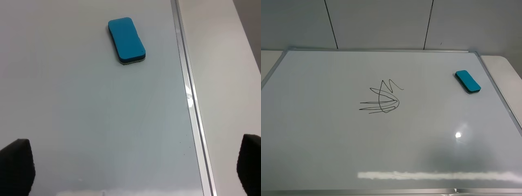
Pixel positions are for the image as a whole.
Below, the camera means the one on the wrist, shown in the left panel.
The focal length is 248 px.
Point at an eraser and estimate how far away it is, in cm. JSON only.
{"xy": [126, 40], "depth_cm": 49.2}
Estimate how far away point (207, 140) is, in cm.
41.4
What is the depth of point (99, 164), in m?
0.383
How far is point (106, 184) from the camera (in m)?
0.365
